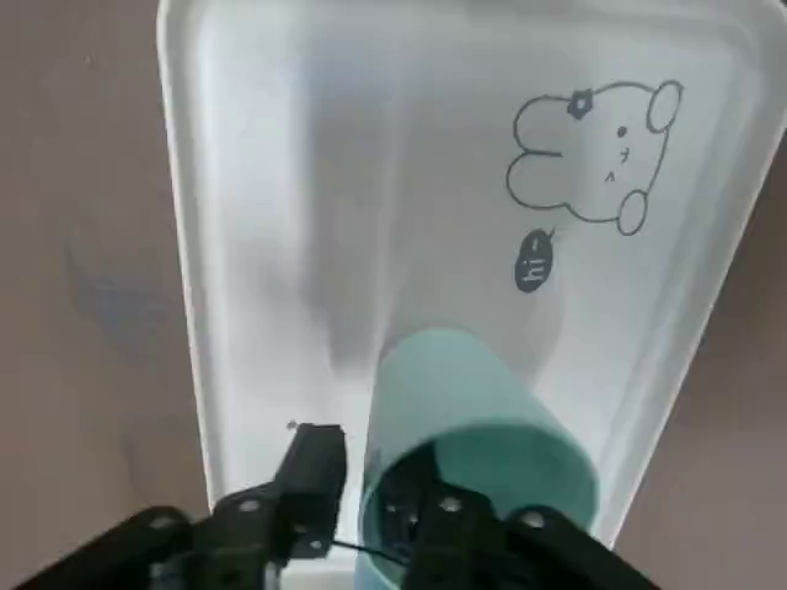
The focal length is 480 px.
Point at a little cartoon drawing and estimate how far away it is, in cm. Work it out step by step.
Pixel: (592, 144)
Endpoints: (569, 212), (605, 85)
Size in pixels = sqrt((605 - 569)^2 + (212 - 85)^2) = 132 px
Real size: about 4.8 cm
Distance = focal length * real size / size in pixels = 480 * 4.8 / 132 = 17.5 cm
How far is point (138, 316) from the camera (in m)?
0.197
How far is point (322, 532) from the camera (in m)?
0.112
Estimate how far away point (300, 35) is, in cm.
15.7
